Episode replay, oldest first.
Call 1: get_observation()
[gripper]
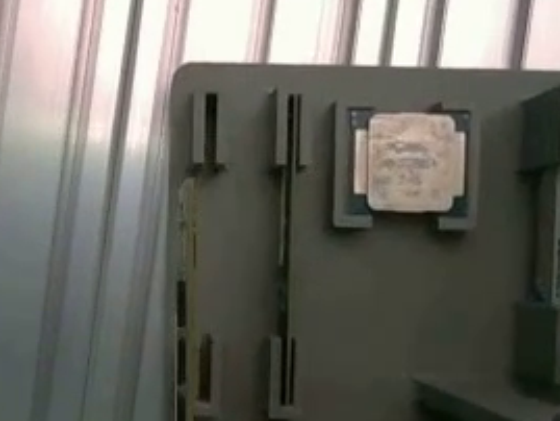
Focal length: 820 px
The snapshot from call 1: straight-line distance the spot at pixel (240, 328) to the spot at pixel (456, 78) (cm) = 15.3
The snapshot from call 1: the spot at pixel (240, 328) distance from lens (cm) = 37.8
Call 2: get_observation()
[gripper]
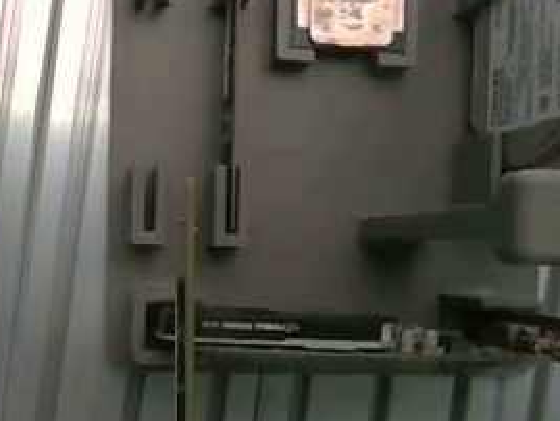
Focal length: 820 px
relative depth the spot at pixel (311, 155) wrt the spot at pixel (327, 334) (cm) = 7.7
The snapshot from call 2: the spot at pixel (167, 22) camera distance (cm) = 38.1
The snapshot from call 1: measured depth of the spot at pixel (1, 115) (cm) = 37.5
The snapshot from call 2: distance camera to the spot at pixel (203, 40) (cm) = 38.4
